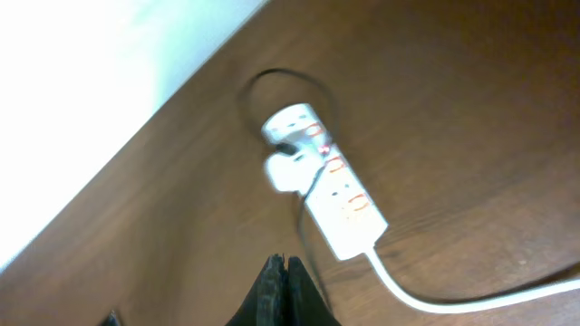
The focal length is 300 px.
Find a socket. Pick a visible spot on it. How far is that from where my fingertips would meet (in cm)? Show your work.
Where the fingertips would meet: at (286, 270), depth ≈ 9.5 cm
Socket: at (341, 206), depth ≈ 34.8 cm
Forward = object depth − fingertip depth = 34.8 − 9.5 = 25.3 cm
Right of the fingertips ≈ 6.4 cm
Down from the fingertips ≈ 1.8 cm
Straight-line distance = √(forward² + right² + down²) = √(25.3² + 6.4² + 1.8²) = 26.2 cm
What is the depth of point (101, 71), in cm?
43.6
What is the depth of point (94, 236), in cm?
58.2
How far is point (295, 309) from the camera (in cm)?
6.1
